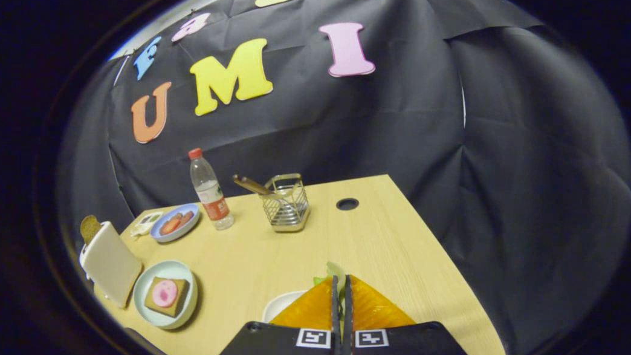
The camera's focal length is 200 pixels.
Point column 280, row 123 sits 0.69 m from the camera.
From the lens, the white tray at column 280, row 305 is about 0.21 m away.
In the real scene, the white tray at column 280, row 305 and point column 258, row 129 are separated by 0.66 m, point to point.
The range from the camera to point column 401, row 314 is 0.07 m.
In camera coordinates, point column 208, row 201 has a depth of 0.42 m.
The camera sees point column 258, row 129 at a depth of 0.70 m.
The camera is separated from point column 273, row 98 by 0.66 m.
